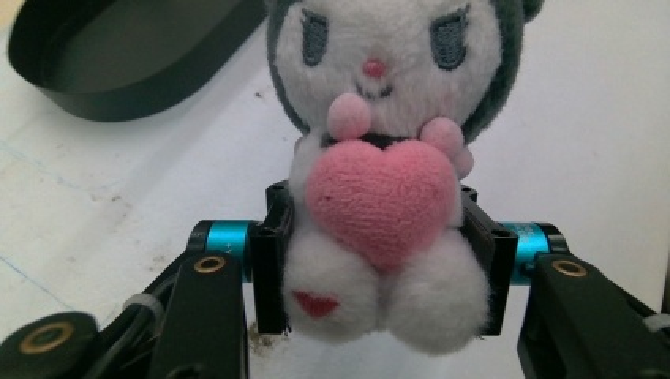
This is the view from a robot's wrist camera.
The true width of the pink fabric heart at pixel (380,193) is 23 millimetres.
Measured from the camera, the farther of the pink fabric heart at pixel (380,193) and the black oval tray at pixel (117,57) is the black oval tray.
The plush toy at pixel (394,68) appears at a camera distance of 61 millimetres.
